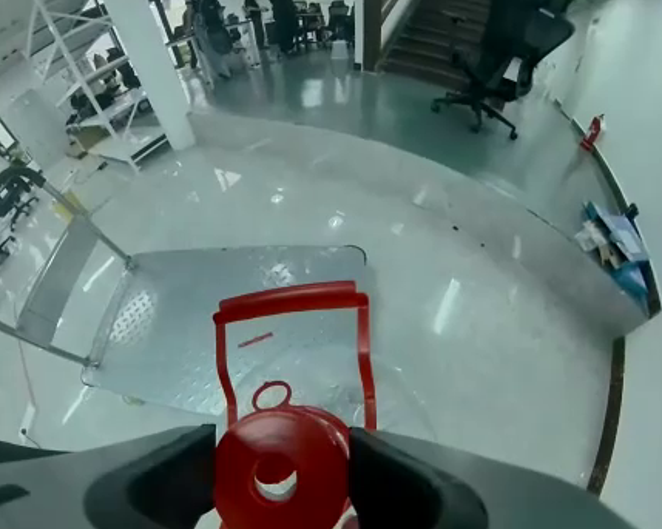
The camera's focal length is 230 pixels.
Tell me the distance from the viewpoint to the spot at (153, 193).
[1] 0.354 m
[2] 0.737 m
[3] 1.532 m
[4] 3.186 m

3

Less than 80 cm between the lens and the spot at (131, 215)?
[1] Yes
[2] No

2

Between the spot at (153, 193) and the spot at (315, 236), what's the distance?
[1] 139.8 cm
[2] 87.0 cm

1

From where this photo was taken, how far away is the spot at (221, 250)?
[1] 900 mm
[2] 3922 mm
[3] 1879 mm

1

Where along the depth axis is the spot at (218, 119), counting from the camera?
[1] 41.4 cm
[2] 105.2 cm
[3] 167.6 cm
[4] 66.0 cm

3

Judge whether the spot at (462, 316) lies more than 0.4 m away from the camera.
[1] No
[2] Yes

2

